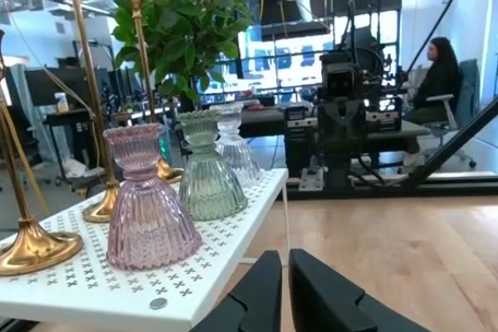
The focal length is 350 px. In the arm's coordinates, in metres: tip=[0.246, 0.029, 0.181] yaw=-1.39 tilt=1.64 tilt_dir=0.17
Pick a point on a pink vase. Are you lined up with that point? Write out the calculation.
Pink vase: pixel (153, 235)
Spot straight below the gripper: below the picture
Gap right in the picture ≈ -0.076 m
Gap up in the picture ≈ 0.119 m
Picture right, in the arm's axes = (cos(yaw), sin(yaw)) = (cos(-1.39), sin(-1.39)) = (0.180, -0.984)
Picture up, in the arm's axes = (-sin(yaw), cos(yaw)) = (0.984, 0.180)
Move = gap right × picture right + gap up × picture up = -0.076 × (0.180, -0.984) + 0.119 × (0.984, 0.180) = (0.103, 0.096) m
Goal = tip + move = (0.246, 0.029) + (0.103, 0.096) = (0.349, 0.125) m
Length of the move = √(0.103² + 0.096²) = 0.141 m
Lined up (within 0.02 m)? 0.141 ≥ 0.02, so no
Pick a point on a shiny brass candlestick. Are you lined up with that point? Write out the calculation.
Shiny brass candlestick: pixel (39, 249)
Spot straight below the gripper: below the picture
Gap right in the picture ≈ -0.164 m
Gap up in the picture ≈ 0.133 m
Picture right, in the arm's axes = (cos(yaw), sin(yaw)) = (cos(-1.39), sin(-1.39)) = (0.180, -0.984)
Picture up, in the arm's axes = (-sin(yaw), cos(yaw)) = (0.984, 0.180)
Move = gap right × picture right + gap up × picture up = -0.164 × (0.180, -0.984) + 0.133 × (0.984, 0.180) = (0.101, 0.185) m
Goal = tip + move = (0.246, 0.029) + (0.101, 0.185) = (0.347, 0.214) m
Length of the move = √(0.101² + 0.185²) = 0.211 m
Lined up (within 0.02 m)? 0.211 ≥ 0.02, so no
